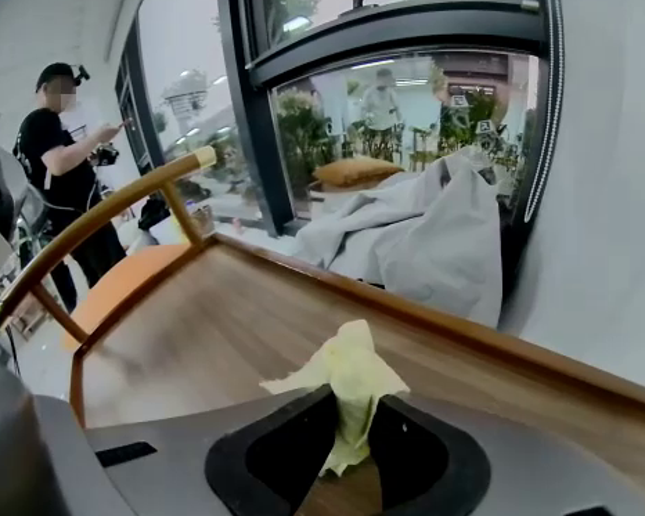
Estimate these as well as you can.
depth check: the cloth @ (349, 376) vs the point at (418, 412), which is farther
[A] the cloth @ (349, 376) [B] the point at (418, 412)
[A]
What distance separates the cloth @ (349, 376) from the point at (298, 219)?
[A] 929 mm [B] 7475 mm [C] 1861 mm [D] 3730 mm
[A]
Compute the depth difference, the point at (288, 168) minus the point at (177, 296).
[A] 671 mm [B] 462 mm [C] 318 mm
[A]
